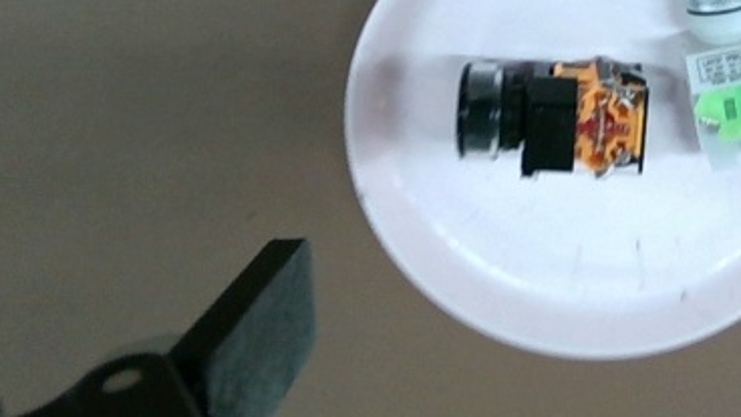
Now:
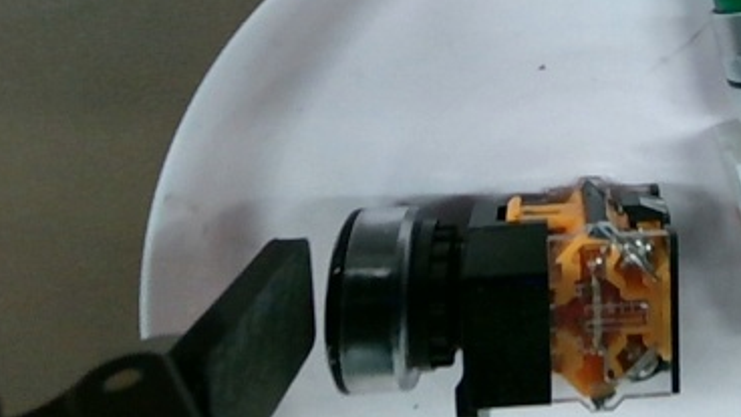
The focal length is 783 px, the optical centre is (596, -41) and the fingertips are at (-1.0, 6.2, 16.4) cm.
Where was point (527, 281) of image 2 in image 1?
[565, 107]
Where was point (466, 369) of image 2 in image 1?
[526, 150]
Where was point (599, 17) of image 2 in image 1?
out of view
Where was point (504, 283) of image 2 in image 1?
[552, 107]
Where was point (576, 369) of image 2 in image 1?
[588, 156]
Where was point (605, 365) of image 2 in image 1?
[603, 156]
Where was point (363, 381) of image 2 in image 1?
[473, 151]
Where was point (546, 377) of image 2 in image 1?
[571, 159]
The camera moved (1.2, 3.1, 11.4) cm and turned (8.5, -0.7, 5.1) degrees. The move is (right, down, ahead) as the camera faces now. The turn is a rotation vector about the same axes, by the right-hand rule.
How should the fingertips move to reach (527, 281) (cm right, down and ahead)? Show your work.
In image 1: (565, 107)
Lens distortion: small
With the camera's turn undone = (565, 107) rotated by (-8.5, 0.7, -5.1) degrees = (593, 233)
Shift in x = 593 - 527 = 66 px
Pixels from centre = 593 - 596 = -3 px
Depth = (focal length * move right - pixels from centre * move ahead) / shift = (783 * 1.2 - (-3) * 11.4) / 66 = (939.6 - (-34.2)) / 66 = 973.8 / 66 = 14.8 cm
Right of the camera = (x - centre x) * depth / focal length = (527 - 596) * 14.8 / 783 = -1.3 cm
Down from the camera = (y - centre y) * depth / focal length = (281 - (-41)) * 14.8 / 783 = 6.1 cm
From the fingertips = (right, down, depth) - fingertips = (-1.3, 6.1, 14.8) - (-1.0, 6.2, 16.4) = (-0.3, -0.1, -1.6) cm
Between the fingers? yes
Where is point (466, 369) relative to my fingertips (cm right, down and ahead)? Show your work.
In image 1: (526, 150)
Lens distortion: small
With the camera's turn undone = (526, 150) rotated by (-8.5, 0.7, -5.1) degrees = (556, 284)
Shift in x = 556 - 466 = 90 px
Pixels from centre = 556 - 596 = -40 px
Depth = (focal length * move right - pixels from centre * move ahead) / shift = (783 * 1.2 - (-40) * 11.4) / 90 = (939.6 - (-456)) / 90 = 1395.6 / 90 = 15.5 cm
Right of the camera = (x - centre x) * depth / focal length = (466 - 596) * 15.5 / 783 = -2.6 cm
Down from the camera = (y - centre y) * depth / focal length = (369 - (-41)) * 15.5 / 783 = 8.1 cm
From the fingertips = (right, down, depth) - fingertips = (-2.6, 8.1, 15.5) - (-1.0, 6.2, 16.4) = (-1.6, 1.9, -0.9) cm
Between the fingers? no
